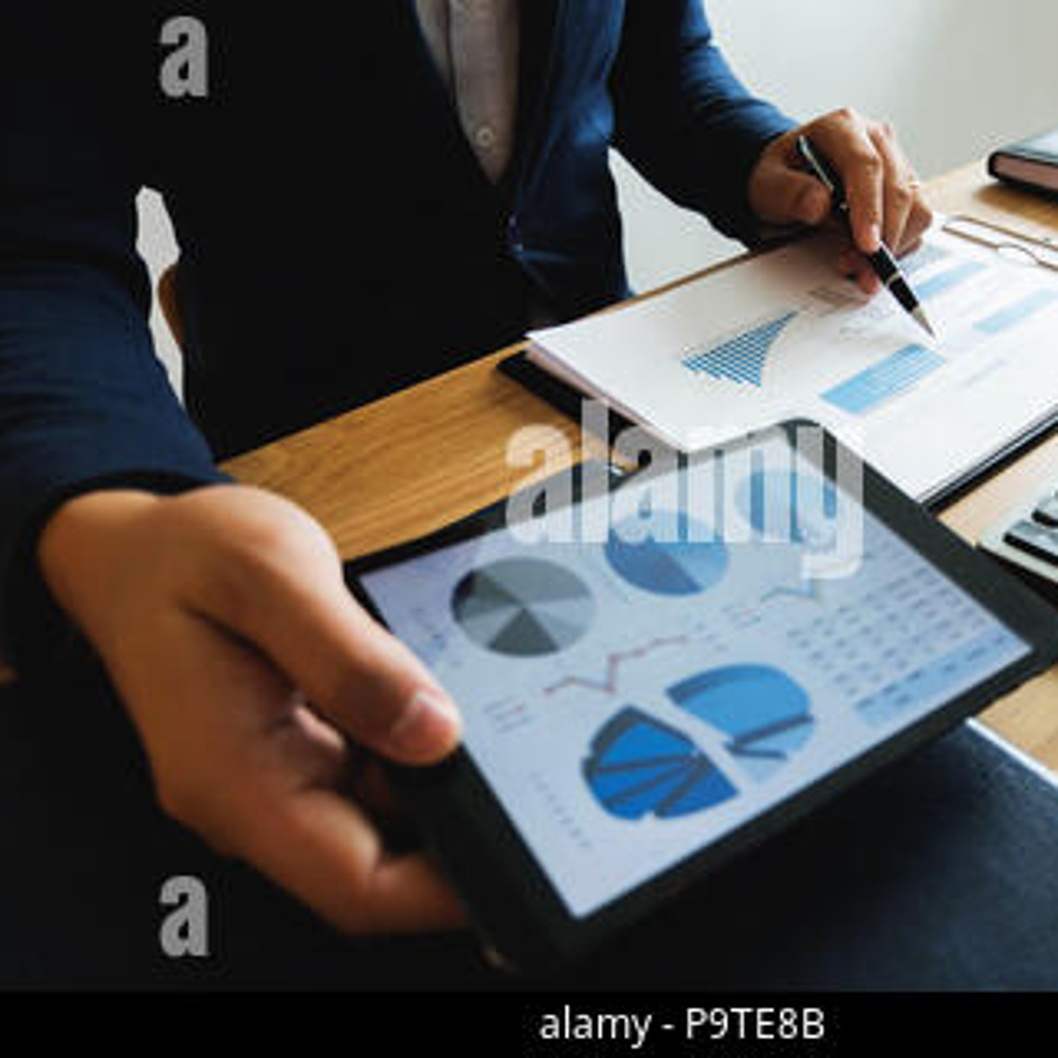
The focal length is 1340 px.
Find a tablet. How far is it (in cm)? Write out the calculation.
Location: (679, 669)
Opposite edges: (401, 781), (983, 557)
Size in the image = √((983 - 401)² + (781 - 557)²) = 624 px
Actual size ≈ 20.1 cm
Depth = focal length × actual size / size in the image = 1340 × 20.1 / 624 = 43.2 cm
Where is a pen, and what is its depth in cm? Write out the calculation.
Location: (881, 252)
Opposite edges: (801, 137), (934, 335)
Size in the image = √((934 - 801)² + (335 - 137)²) = 239 px
Actual size ≈ 11.3 cm
Depth = focal length × actual size / size in the image = 1340 × 11.3 / 239 = 63.4 cm
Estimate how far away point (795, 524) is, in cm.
47.3
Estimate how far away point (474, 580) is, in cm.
45.0
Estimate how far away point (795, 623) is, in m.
0.444
